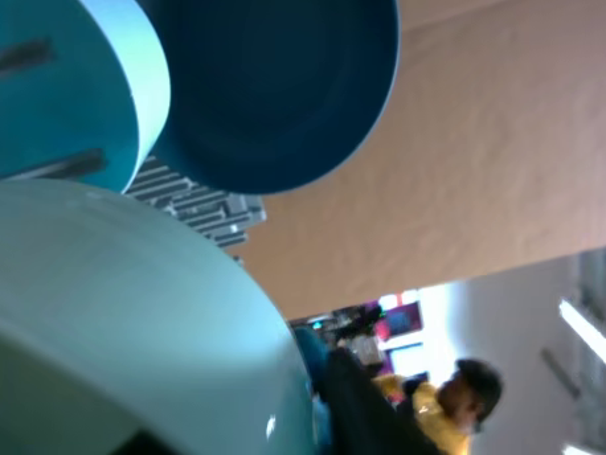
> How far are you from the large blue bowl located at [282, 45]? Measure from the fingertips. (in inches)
Distance is 10.0in.
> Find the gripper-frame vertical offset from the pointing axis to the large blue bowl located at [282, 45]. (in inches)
Move 1.9in up.
